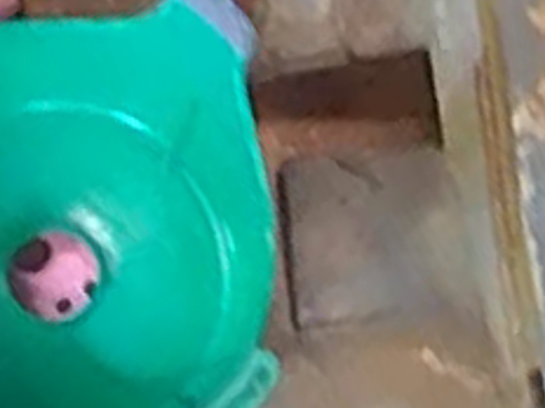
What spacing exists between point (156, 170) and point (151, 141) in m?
0.016

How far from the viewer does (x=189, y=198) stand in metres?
0.758

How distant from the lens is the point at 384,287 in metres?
0.878

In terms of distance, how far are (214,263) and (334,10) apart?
203mm

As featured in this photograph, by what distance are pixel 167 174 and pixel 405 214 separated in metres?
0.188

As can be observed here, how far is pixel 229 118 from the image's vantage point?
2.224ft

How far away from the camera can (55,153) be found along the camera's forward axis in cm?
76.2

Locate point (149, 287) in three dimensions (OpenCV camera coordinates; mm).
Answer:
(-67, 45, 751)

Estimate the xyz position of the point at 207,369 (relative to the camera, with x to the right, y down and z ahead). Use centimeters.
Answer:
(-3.4, 8.8, 73.3)

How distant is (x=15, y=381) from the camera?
2.407 ft

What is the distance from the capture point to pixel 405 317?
89.3 cm

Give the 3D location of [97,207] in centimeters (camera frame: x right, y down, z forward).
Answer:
(-9.6, 0.2, 76.1)

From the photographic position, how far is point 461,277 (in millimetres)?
872

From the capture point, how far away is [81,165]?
76.3cm

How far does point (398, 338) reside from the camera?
0.897 metres
